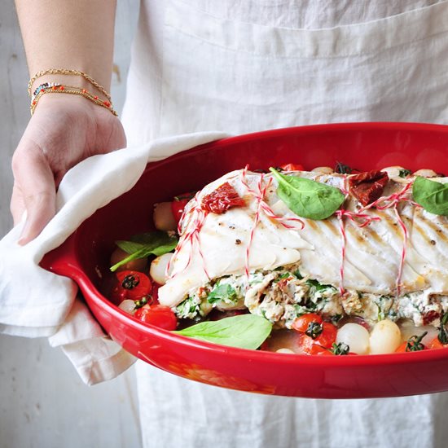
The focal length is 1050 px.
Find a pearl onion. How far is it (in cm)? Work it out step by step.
Location: (384, 337)
Endpoints: (376, 353), (393, 322)
Apparent span = sqrt((393 - 376)^2 + (353 - 322)^2) = 35 px
Physical span: about 2.5 cm
Depth = focal length * physical span / apparent span = 1050 * 2.5 / 35 = 75.0 cm
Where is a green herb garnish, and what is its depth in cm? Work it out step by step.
Location: (232, 331)
Endpoints: (173, 331), (271, 329)
Apparent span = sqrt((271 - 173)^2 + (331 - 329)^2) = 98 px
Physical span: about 6.8 cm
Depth = focal length * physical span / apparent span = 1050 * 6.8 / 98 = 72.9 cm
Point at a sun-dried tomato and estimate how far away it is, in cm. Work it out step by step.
Location: (221, 199)
Endpoints: (200, 204), (239, 195)
Apparent span = sqrt((239 - 200)^2 + (204 - 195)^2) = 40 px
Physical span: about 3.0 cm
Depth = focal length * physical span / apparent span = 1050 * 3.0 / 40 = 78.8 cm
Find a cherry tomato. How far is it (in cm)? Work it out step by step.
Location: (157, 316)
Endpoints: (135, 311), (177, 321)
Apparent span = sqrt((177 - 135)^2 + (321 - 311)^2) = 43 px
Physical span: about 3.1 cm
Depth = focal length * physical span / apparent span = 1050 * 3.1 / 43 = 75.7 cm
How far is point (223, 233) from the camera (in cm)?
78.1
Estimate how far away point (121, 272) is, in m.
0.81
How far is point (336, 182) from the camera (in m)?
0.81
